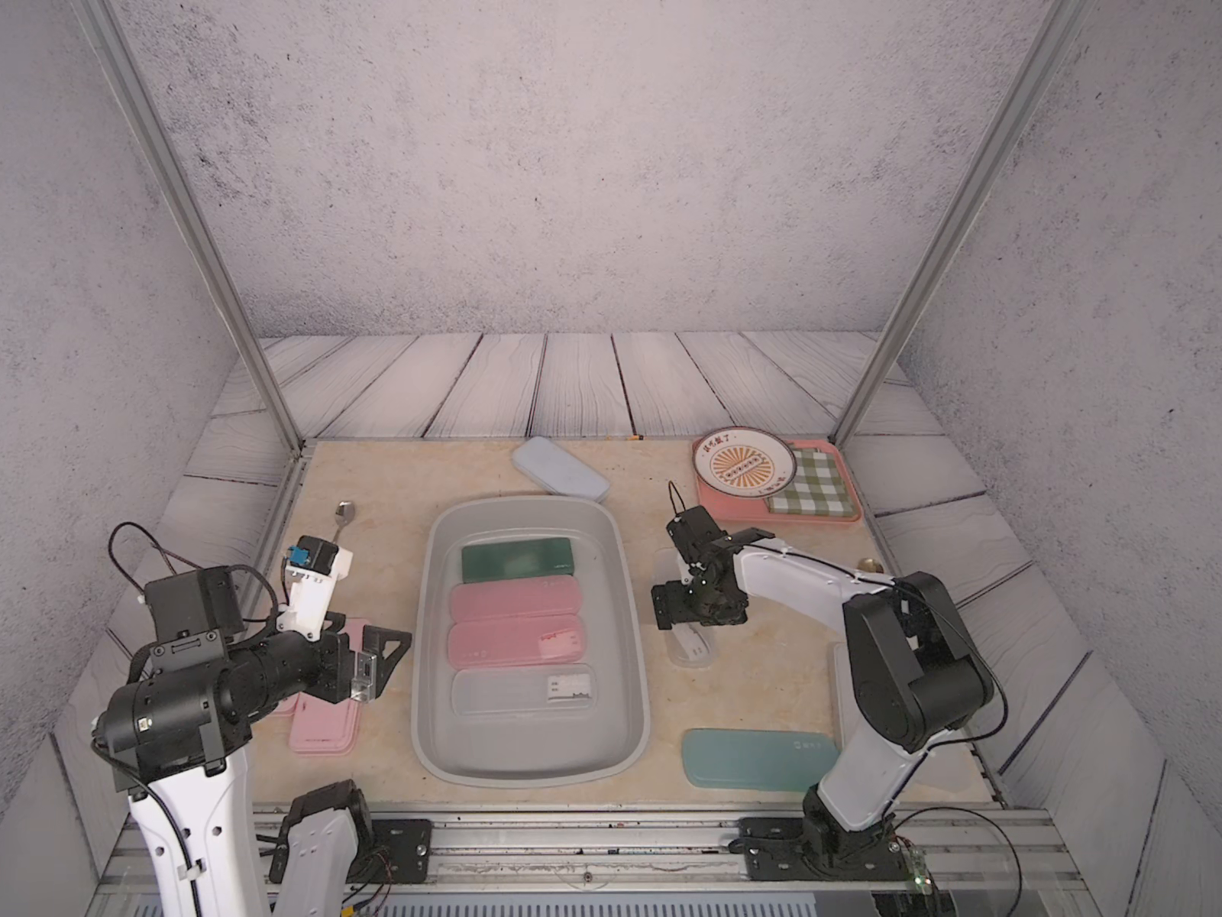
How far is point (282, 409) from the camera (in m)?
1.183
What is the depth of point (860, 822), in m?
0.614
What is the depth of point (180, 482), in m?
0.877
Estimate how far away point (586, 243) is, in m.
0.948
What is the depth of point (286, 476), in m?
1.239
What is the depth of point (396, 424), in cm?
124.7
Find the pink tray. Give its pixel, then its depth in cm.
(821, 480), 114.9 cm
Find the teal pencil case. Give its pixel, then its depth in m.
(725, 759), 0.829 m
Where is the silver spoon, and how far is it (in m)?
(344, 510), 1.101 m
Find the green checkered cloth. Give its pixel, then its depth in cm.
(817, 486), 113.1 cm
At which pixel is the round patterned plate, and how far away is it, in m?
(735, 461), 1.178 m
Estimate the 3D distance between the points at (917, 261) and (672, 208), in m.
0.432
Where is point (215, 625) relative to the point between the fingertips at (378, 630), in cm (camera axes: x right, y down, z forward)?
-8.3, -4.8, -17.1
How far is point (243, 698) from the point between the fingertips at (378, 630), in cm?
21.6
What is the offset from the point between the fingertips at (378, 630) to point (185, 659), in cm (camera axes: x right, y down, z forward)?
-9.4, -2.8, -19.3
